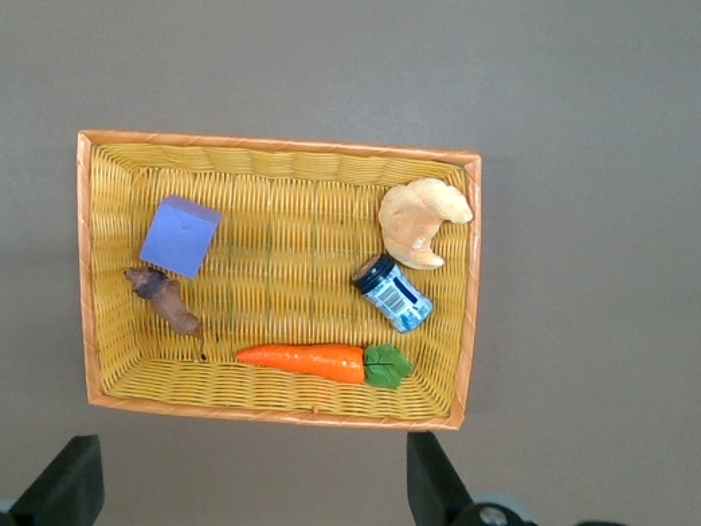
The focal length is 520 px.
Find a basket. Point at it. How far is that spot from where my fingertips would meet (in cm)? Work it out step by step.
Where the fingertips would meet: pixel (256, 440), depth ~ 16.4 cm
Basket: pixel (297, 203), depth ~ 56.4 cm
Forward = object depth - fingertip depth = 56.4 - 16.4 = 40.0 cm
Right of the fingertips ~ 1.8 cm
Down from the fingertips ~ -11.2 cm
Distance = sqrt(forward**2 + right**2 + down**2) = sqrt(40.0**2 + 1.8**2 + (-11.2)**2) = 41.6 cm
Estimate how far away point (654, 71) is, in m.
0.542
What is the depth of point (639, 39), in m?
0.538
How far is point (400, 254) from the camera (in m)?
0.537
